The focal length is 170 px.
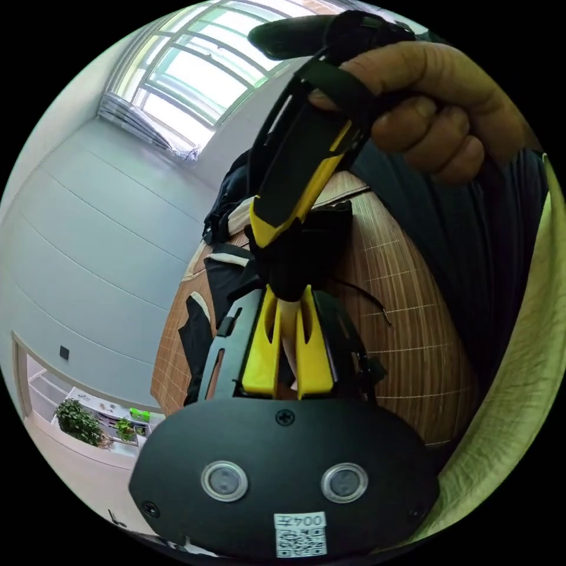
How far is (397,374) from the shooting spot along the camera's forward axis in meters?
0.18

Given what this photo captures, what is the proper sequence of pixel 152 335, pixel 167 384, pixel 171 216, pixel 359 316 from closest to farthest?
pixel 359 316, pixel 167 384, pixel 152 335, pixel 171 216

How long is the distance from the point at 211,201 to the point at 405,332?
2335mm

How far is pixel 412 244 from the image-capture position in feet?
0.77

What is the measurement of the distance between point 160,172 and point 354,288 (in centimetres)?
236.6

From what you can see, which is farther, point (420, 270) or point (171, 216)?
point (171, 216)

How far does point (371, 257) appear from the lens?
10.92 inches

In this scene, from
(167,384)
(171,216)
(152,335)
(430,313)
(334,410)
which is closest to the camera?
(334,410)

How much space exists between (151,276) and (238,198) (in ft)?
3.82

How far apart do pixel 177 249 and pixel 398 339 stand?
188.3 cm

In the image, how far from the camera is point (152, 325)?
1198mm

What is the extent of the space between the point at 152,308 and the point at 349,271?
164.0 centimetres

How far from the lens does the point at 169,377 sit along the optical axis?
597 millimetres

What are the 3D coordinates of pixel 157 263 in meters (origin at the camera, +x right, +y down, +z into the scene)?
(-1.238, -0.242, 1.319)

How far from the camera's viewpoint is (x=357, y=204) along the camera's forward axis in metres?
0.35

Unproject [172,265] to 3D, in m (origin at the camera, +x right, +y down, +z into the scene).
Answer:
(-1.134, -0.228, 1.434)

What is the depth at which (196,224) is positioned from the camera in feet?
5.53

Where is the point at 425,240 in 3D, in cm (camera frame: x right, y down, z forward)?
(20.6, -7.1, 18.6)

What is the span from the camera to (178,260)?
1.49 metres

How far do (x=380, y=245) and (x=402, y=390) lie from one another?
0.24m

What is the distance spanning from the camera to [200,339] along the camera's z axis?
51.8 centimetres

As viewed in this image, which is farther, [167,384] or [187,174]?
[187,174]

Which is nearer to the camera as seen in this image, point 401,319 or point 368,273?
point 401,319
